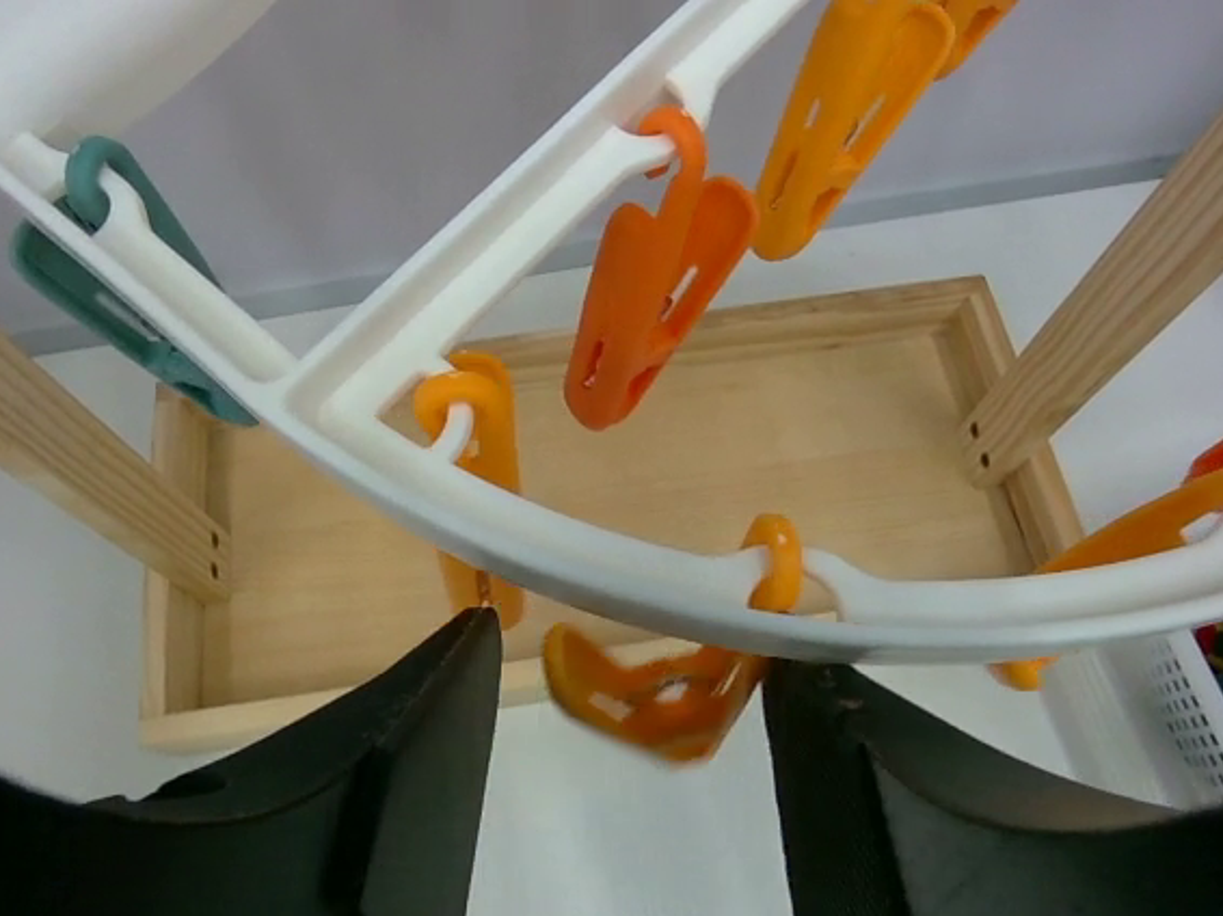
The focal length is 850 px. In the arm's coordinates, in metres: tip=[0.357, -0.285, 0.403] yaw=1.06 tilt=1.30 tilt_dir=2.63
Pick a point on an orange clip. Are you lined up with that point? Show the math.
Orange clip: pixel (670, 707)
Where the gripper would land if it went straight down: (621, 628)
Offset right in the image ≈ 0.009 m
Offset up in the image ≈ -0.016 m
Image right, in the arm's axes = (cos(yaw), sin(yaw)) = (cos(1.06), sin(1.06)) = (0.489, 0.872)
Image up, in the arm's axes = (-sin(yaw), cos(yaw)) = (-0.872, 0.489)
Move = offset right × image right + offset up × image up = 0.009 × (0.489, 0.872) + (-0.016) × (-0.872, 0.489) = (0.018, 0.000) m
Target = tip + move = (0.357, -0.285) + (0.018, 0.000) = (0.375, -0.285) m
Distance to move = √(0.018² + 0.000²) = 0.018 m
Lined up (within 0.02 m)? 0.018 < 0.02, so yes
